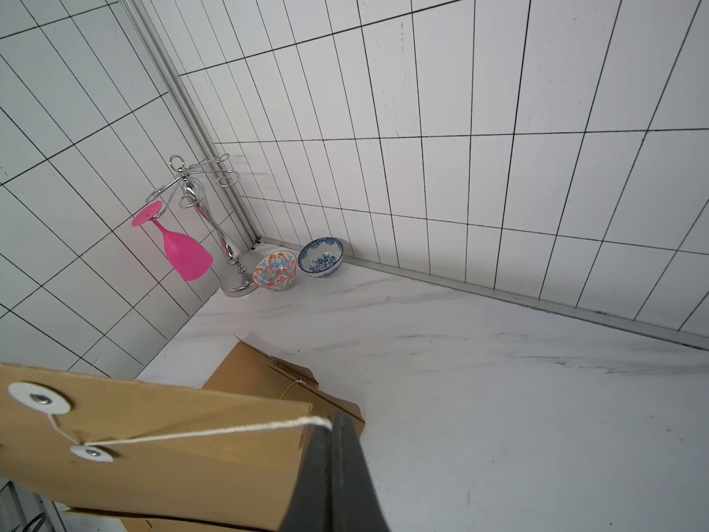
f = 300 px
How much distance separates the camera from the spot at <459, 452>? around 45.1 centimeters
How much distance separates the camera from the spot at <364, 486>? around 6.7 centimeters
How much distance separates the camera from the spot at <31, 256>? around 53.1 centimeters
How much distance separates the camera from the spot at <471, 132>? around 45.0 centimeters
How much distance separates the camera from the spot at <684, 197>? around 38.1 centimeters
